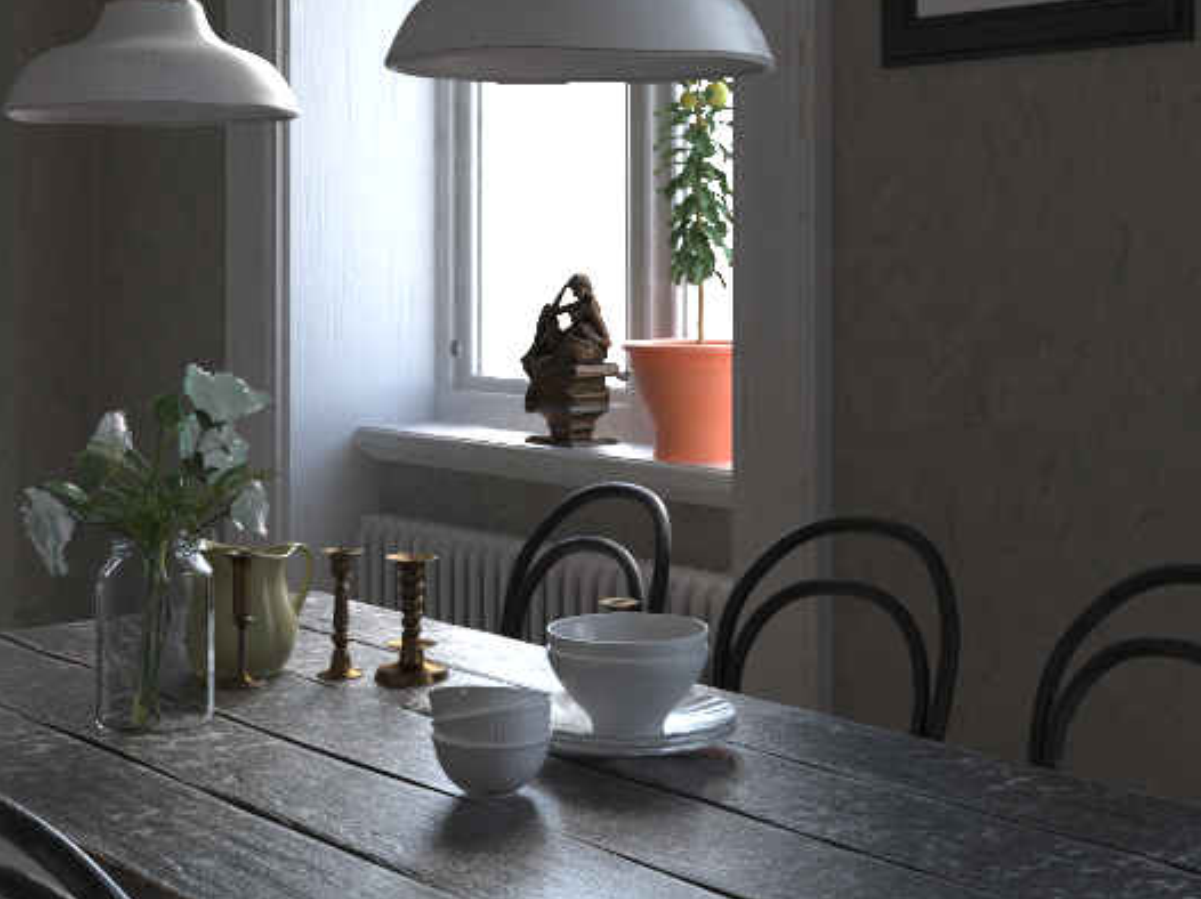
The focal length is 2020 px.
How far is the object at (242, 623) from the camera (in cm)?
256.2
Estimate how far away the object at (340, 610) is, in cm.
261.5
